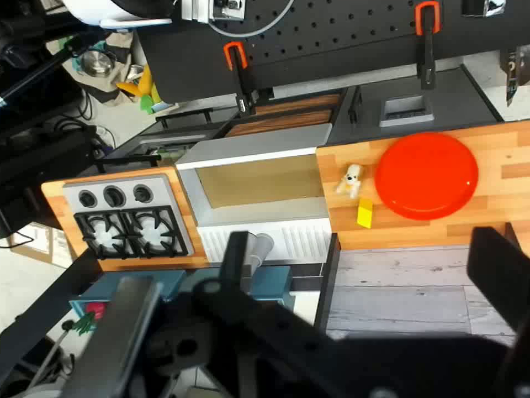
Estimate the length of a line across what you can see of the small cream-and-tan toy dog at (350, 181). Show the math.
Real size ~ 6.1 cm
Endpoints: (346, 193), (356, 164)
Size in pixels = sqrt((356 - 346)**2 + (193 - 164)**2) = 31 px
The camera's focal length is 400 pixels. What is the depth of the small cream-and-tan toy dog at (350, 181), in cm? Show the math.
Distance = focal length * real size / size in pixels = 400 * 6.1 / 31 = 78.7 cm
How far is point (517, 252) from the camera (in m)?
0.135
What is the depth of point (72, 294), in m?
1.075
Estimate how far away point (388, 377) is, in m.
0.074
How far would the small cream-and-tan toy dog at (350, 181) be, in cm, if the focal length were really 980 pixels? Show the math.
Distance = focal length * real size / size in pixels = 980 * 6.1 / 31 = 192.8 cm
